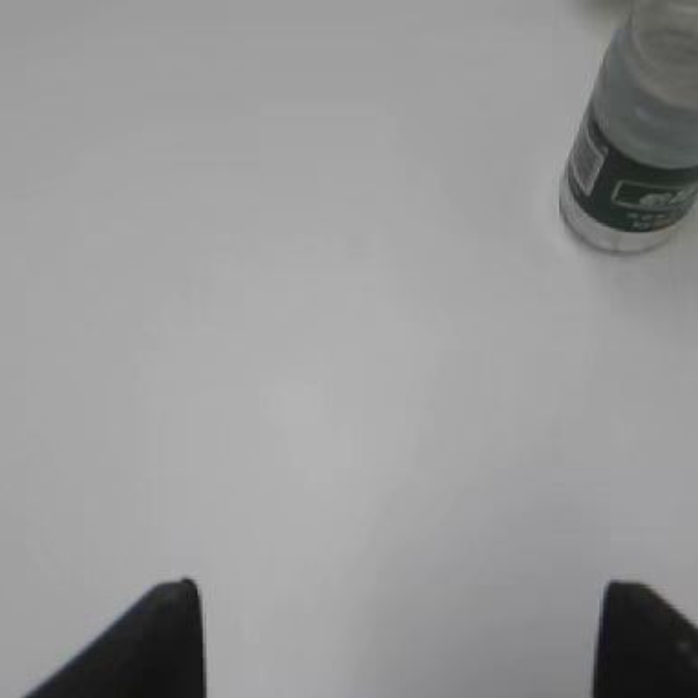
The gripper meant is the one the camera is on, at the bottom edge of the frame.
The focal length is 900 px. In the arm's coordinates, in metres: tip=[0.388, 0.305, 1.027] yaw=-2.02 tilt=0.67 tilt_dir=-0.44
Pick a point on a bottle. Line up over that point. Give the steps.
Bottle: pixel (687, 68)
Where the gripper would land: (391, 682)
Gap right in the image ~ 0.098 m
Gap up in the image ~ 0.196 m
Image right, in the arm's axes = (cos(yaw), sin(yaw)) = (cos(-2.02), sin(-2.02)) = (-0.434, -0.901)
Image up, in the arm's axes = (-sin(yaw), cos(yaw)) = (0.901, -0.434)
Move = gap right * image right + gap up * image up = 0.098 * (-0.434, -0.901) + 0.196 * (0.901, -0.434) = (0.134, -0.173) m
New position = tip + move = (0.388, 0.305) + (0.134, -0.173) = (0.522, 0.132) m
Distance to move = sqrt(0.134**2 + (-0.173)**2) = 0.219 m
Lined up before moving (within 0.02 m)? 0.219 >= 0.02, so no
